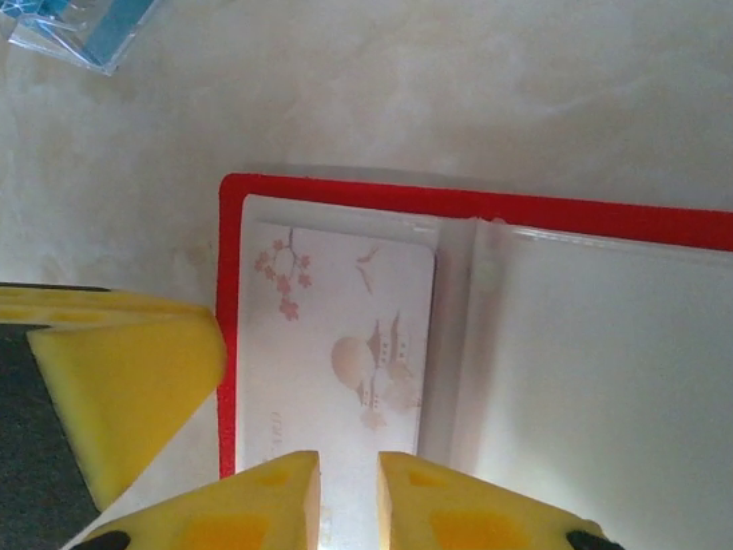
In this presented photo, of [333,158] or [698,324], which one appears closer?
[698,324]

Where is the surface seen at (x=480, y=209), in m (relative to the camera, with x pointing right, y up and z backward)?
(0.024, 0.014, -0.112)

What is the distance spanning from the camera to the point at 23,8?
0.152 meters

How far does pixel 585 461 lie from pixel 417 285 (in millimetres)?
47

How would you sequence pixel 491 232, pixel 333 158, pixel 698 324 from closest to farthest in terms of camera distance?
pixel 698 324 → pixel 491 232 → pixel 333 158

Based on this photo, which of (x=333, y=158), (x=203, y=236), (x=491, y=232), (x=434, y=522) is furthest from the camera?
(x=203, y=236)

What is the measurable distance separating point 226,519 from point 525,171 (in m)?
0.082

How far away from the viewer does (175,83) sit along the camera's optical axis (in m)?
0.159

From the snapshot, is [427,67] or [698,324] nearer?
[698,324]

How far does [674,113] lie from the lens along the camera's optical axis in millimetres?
92

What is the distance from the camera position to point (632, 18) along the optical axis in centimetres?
9.4

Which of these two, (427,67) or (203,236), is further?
(203,236)

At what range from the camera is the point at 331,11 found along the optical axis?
0.127 m

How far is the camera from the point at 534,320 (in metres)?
0.103

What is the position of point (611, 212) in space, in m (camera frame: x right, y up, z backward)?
(0.045, 0.012, -0.098)

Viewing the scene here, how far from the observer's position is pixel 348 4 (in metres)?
0.124

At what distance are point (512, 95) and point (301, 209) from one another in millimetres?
59

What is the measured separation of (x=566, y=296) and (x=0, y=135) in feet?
0.803

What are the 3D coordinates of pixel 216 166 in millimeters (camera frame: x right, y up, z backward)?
(-45, 32, -154)

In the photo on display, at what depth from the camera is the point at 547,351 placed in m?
0.102

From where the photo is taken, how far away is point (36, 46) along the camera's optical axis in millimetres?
158

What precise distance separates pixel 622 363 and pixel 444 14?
0.258ft

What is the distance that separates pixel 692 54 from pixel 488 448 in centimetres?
8.1
